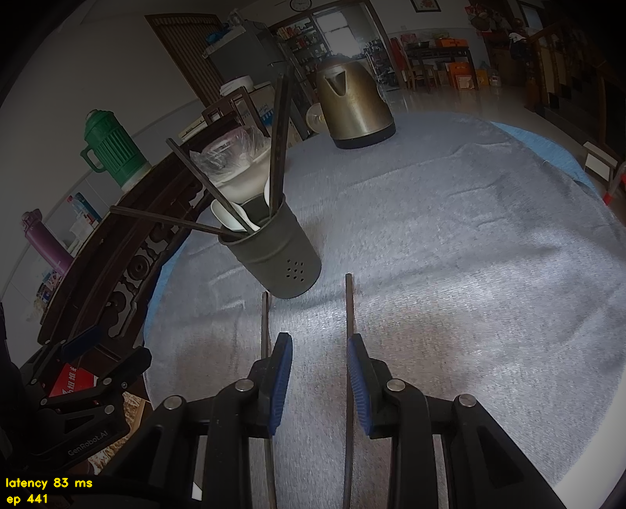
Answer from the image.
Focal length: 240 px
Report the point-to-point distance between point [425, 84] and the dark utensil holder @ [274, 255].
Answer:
4.258 meters
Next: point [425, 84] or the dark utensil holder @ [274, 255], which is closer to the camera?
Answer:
the dark utensil holder @ [274, 255]
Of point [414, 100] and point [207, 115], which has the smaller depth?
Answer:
point [207, 115]
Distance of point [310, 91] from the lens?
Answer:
2.920 meters
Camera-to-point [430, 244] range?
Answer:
0.244 meters
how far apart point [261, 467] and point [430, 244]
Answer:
0.286 meters
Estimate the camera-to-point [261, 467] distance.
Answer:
0.166 meters
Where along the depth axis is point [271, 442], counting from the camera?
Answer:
0.180 meters
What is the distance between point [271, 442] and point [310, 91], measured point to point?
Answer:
4.061 meters
